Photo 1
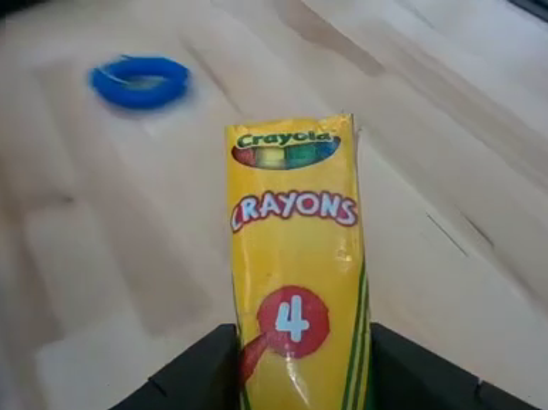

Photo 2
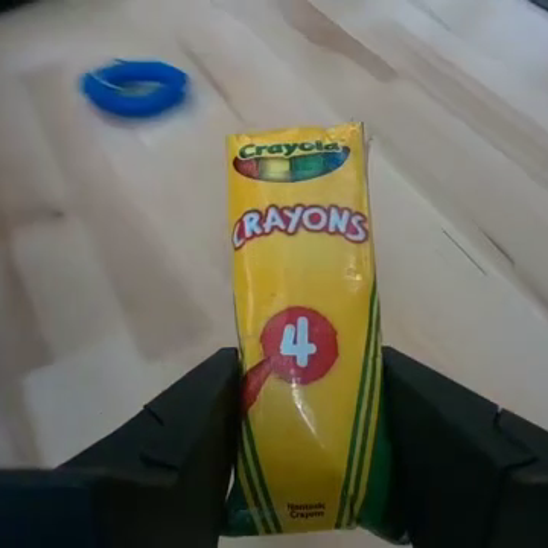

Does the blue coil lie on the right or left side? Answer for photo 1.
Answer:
left
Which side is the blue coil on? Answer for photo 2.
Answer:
left
